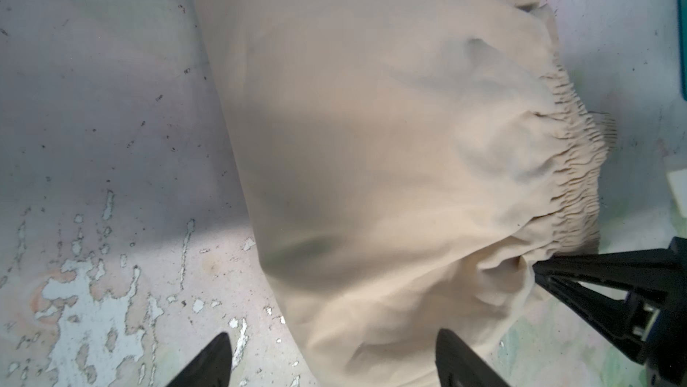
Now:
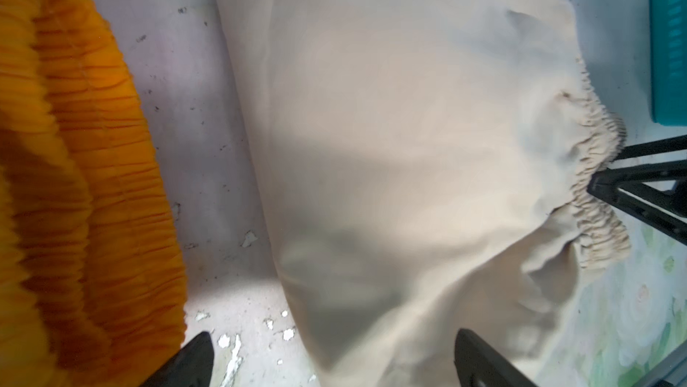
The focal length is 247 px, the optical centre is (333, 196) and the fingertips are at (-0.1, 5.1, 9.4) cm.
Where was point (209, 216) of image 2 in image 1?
[216, 228]
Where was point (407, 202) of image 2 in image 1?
[369, 212]
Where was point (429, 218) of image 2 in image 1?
[391, 228]
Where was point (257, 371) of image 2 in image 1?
[260, 347]
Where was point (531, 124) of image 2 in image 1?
[486, 148]
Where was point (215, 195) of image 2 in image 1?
[220, 211]
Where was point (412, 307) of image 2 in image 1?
[377, 300]
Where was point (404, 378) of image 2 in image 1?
[372, 358]
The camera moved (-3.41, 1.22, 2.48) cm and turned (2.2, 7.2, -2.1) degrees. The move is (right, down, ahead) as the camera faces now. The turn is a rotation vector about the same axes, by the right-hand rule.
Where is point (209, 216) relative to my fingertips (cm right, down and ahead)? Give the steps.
In image 1: (216, 228)
Lens distortion: small
With the camera's turn undone = (216, 228) rotated by (-2.2, -7.2, 2.1) degrees = (173, 235)
Shift in x = 173 - 209 = -36 px
Pixels from centre = 173 - 333 = -160 px
Depth = (focal length * move right - pixels from centre * move ahead) / shift = (247 * (-3.41) - (-160) * 2.48) / (-36) = (-842.27 - (-396.8)) / (-36) = -445.47 / (-36) = 12.4 cm
Right of the camera = (x - centre x) * depth / focal length = (209 - 333) * 12.4 / 247 = -6.2 cm
Down from the camera = (y - centre y) * depth / focal length = (216 - 196) * 12.4 / 247 = 1.0 cm
From the fingertips = (right, down, depth) - fingertips = (-6.2, 1.0, 12.4) - (-0.1, 5.1, 9.4) = (-6.1, -4.1, 3.0) cm
Between the fingers? no
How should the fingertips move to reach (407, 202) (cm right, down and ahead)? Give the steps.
In image 1: (369, 212)
Lens distortion: small
With the camera's turn undone = (369, 212) rotated by (-2.2, -7.2, 2.1) degrees = (337, 222)
Shift in x = 337 - 407 = -70 px
Pixels from centre = 337 - 333 = 4 px
Depth = (focal length * move right - pixels from centre * move ahead) / shift = (247 * (-3.41) - 4 * 2.48) / (-70) = (-842.27 - 9.92) / (-70) = -852.19 / (-70) = 12.2 cm
Right of the camera = (x - centre x) * depth / focal length = (407 - 333) * 12.2 / 247 = 3.7 cm
Down from the camera = (y - centre y) * depth / focal length = (202 - 196) * 12.2 / 247 = 0.3 cm
From the fingertips = (right, down, depth) - fingertips = (3.7, 0.3, 12.2) - (-0.1, 5.1, 9.4) = (3.8, -4.8, 2.8) cm
Between the fingers? no
